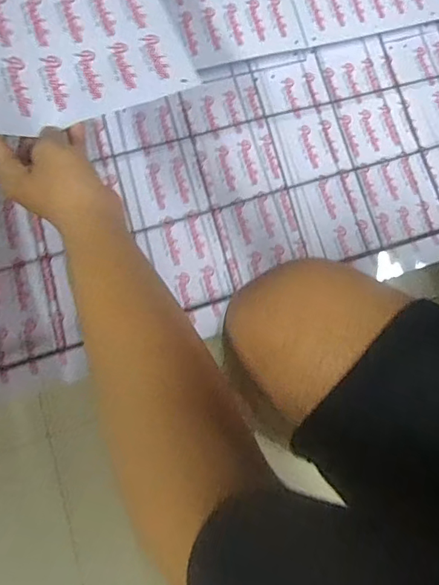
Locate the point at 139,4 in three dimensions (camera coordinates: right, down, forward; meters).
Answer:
(-0.083, -0.298, 0.453)

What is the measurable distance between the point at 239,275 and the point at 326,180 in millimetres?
178

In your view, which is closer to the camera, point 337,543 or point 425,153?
point 337,543

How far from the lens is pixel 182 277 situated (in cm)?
61.8

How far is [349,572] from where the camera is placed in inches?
10.52

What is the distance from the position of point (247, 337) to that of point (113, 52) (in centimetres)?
30.6

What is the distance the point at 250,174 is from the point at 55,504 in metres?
0.615

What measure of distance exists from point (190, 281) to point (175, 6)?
36.7 centimetres

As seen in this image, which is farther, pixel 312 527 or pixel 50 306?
pixel 50 306

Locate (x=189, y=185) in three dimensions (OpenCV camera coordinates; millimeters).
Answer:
(-38, -147, 623)

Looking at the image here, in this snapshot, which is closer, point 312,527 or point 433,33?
point 312,527

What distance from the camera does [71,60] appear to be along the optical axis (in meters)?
0.431

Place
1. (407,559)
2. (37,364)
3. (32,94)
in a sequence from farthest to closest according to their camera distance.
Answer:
(37,364)
(32,94)
(407,559)

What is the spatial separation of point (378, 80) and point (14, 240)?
1.770ft

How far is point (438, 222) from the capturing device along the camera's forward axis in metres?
0.631

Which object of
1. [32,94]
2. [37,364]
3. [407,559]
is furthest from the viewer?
[37,364]

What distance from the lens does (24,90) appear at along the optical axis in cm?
41.3

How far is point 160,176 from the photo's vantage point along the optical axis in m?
0.623

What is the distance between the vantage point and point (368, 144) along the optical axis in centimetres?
63.9

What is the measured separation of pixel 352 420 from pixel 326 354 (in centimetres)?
6.4

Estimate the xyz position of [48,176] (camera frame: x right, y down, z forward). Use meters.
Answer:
(-0.126, -0.090, 0.360)

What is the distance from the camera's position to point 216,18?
1.942 ft

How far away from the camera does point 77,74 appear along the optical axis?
1.407 ft
